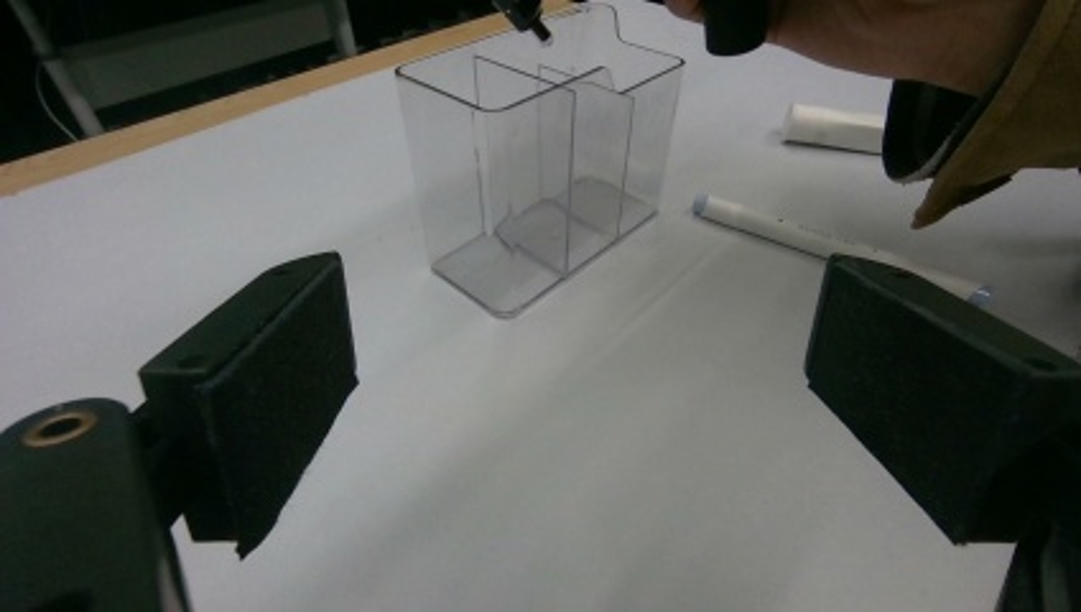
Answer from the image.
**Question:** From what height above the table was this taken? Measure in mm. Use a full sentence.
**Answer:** The camera is 184 millimeters above the table.

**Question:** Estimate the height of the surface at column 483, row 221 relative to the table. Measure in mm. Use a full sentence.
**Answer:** Relative to the table, the height of the surface at column 483, row 221 is 50 millimeters.

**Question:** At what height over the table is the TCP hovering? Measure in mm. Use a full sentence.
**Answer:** The fingertips are 106 millimeters off the table.

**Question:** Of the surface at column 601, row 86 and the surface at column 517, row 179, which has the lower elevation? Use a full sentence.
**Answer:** Of the surface at column 601, row 86 and the surface at column 517, row 179, the surface at column 517, row 179 is lower.

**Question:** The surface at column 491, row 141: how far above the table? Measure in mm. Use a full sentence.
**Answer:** Relative to the table, the height of the surface at column 491, row 141 is 90 millimeters.

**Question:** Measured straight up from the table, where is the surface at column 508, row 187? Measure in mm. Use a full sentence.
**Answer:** The surface at column 508, row 187 is 70 millimeters above the table.

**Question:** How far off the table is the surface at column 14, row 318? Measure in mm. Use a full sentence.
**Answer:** Relative to the table, the height of the surface at column 14, row 318 is 0 millimeters.

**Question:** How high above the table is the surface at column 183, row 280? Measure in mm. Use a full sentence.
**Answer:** Measured up from the table, the surface at column 183, row 280 is at 0 millimeters.

